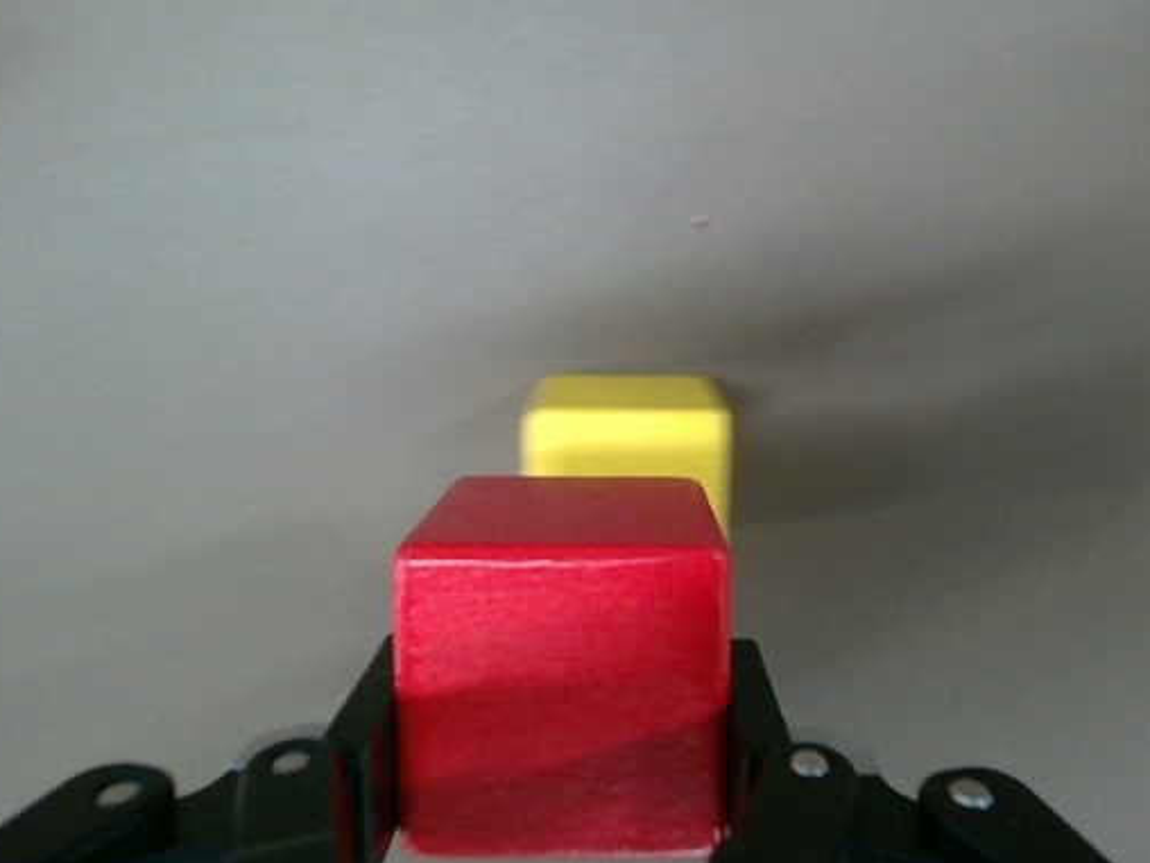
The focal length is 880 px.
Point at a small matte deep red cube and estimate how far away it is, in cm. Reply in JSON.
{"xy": [562, 696], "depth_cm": 13.3}
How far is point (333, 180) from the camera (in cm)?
25.4
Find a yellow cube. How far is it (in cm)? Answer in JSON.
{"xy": [628, 449], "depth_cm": 22.2}
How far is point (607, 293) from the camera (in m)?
0.26
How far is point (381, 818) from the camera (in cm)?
12.9
